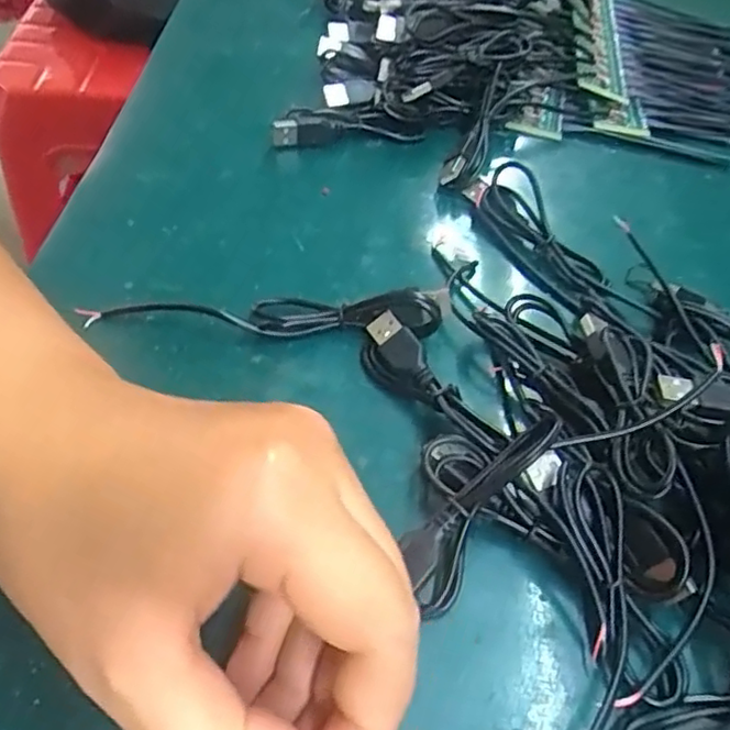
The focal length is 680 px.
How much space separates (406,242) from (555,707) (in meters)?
0.20

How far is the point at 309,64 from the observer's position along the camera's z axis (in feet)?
1.31

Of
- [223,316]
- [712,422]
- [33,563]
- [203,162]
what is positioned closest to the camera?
[33,563]

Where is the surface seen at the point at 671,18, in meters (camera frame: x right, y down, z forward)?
(0.205, -0.233, 0.458)

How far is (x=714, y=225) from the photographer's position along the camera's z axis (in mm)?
347

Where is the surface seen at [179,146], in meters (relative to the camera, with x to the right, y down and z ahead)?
(-0.098, -0.115, 0.360)

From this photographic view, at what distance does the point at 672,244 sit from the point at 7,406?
0.29 m

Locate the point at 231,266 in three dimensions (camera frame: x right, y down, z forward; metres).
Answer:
(-0.060, -0.044, 0.305)

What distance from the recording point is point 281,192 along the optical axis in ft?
1.13

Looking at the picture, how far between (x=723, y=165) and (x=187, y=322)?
309 mm

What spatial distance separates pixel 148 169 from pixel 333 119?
101mm

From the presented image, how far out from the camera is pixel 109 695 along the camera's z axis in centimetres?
14.4

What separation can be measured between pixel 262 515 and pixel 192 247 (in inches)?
8.06

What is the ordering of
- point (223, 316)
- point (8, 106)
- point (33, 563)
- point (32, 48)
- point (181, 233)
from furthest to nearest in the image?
point (32, 48) → point (8, 106) → point (181, 233) → point (223, 316) → point (33, 563)

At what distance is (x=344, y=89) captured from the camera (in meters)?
0.38

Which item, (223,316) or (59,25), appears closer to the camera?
(223,316)

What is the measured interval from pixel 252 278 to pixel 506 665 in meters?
0.18

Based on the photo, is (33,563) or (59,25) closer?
(33,563)

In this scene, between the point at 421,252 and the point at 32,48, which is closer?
the point at 421,252

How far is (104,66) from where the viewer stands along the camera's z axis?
0.88 metres

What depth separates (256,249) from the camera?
0.31 metres

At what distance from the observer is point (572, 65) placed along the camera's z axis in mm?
395

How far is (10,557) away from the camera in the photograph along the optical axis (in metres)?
0.16
